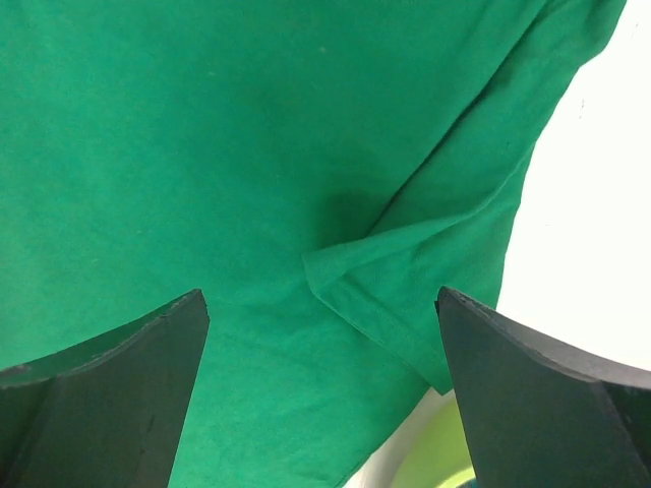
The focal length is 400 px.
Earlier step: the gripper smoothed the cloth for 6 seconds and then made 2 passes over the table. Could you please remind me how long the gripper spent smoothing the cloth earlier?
6 seconds
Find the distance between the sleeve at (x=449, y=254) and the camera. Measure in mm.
248
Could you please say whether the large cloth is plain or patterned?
It's plain, with no pattern.
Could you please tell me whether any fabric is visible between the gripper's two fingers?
Yes, there is.
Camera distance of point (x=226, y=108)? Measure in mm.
223
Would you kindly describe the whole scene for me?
A green cloth garment lies spread over a white surface, with a folded section towards the right. Two dark gripper fingers reach in from the lower corners. Part of a curved yellow-green object shows at the bottom right.
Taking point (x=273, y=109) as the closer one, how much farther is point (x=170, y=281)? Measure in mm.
43
